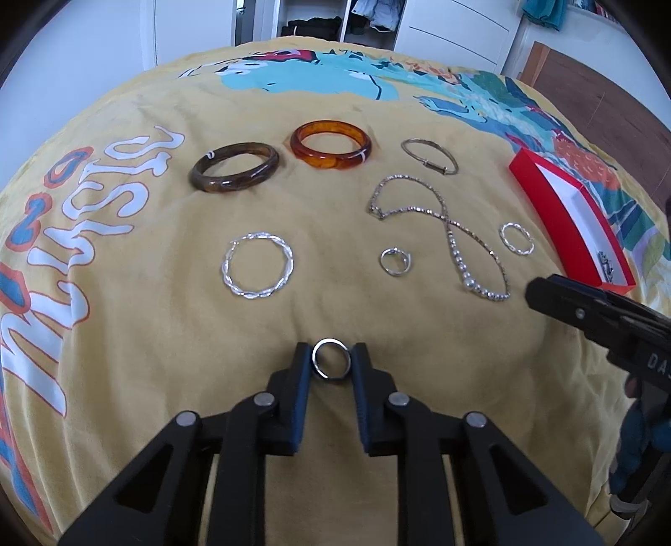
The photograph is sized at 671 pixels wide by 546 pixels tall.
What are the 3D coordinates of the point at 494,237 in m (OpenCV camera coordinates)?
(0.137, -0.038, 0.185)

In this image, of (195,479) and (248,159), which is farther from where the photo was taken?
(248,159)

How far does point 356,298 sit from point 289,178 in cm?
11.0

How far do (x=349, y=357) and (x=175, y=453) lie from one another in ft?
0.271

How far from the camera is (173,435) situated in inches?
2.16

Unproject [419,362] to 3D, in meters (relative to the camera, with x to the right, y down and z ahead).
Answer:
(0.044, 0.039, 0.119)

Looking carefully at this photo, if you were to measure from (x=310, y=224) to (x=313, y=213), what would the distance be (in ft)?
0.036

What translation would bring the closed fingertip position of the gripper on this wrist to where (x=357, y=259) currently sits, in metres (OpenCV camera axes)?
(0.015, -0.048, 0.017)

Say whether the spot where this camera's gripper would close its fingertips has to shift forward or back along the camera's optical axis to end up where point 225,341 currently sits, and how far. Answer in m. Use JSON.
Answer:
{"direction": "back", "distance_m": 0.023}

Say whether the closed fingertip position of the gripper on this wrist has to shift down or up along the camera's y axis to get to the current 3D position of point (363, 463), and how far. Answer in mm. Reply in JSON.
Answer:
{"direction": "down", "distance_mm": 40}

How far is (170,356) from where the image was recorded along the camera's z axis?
0.097 metres

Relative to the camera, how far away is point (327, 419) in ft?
0.319

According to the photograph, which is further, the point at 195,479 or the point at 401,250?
the point at 401,250

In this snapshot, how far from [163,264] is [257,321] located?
66 mm

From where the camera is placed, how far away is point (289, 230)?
152 mm

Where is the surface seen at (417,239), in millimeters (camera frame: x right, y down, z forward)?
(57, -29, 166)

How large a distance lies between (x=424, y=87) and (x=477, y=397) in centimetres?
59.5

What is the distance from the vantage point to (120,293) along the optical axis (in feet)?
0.347

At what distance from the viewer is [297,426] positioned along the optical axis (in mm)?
71

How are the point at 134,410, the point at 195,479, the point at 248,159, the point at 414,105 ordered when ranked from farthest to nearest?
the point at 414,105
the point at 248,159
the point at 134,410
the point at 195,479

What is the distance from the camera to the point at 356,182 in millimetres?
191

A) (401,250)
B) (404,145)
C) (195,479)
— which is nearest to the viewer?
(195,479)

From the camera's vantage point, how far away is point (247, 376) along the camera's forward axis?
10.1cm

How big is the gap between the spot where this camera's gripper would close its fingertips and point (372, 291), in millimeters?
38

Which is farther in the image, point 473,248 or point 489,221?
point 489,221

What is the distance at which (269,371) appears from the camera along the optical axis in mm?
105

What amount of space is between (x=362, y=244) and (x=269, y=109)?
218 millimetres
